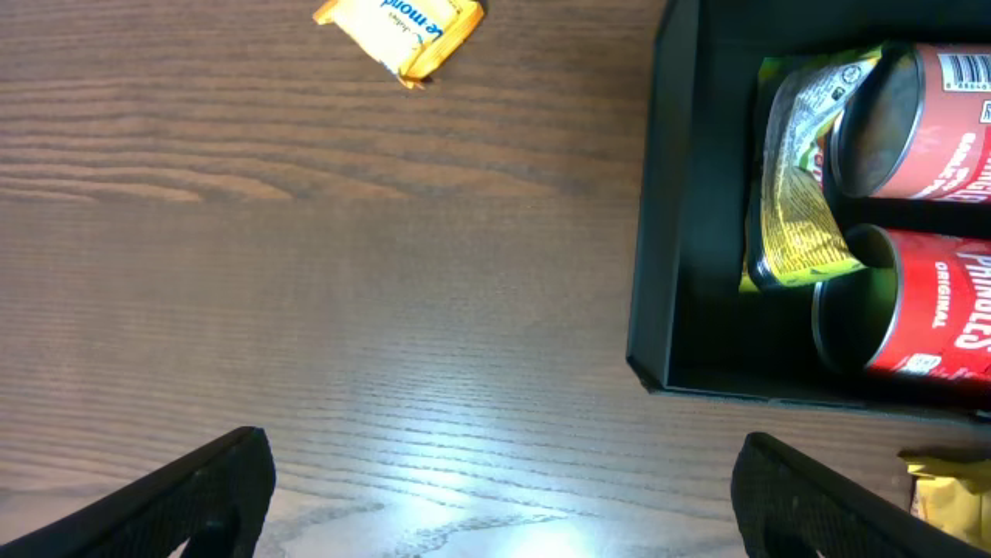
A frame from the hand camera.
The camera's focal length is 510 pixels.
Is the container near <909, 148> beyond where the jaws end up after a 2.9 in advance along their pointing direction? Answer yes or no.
yes
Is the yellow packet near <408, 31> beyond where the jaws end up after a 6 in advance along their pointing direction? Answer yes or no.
yes
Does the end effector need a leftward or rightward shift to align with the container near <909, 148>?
right
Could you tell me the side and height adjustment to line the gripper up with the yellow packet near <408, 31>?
1.9 in left, 2.9 in up
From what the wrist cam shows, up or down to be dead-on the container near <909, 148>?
up
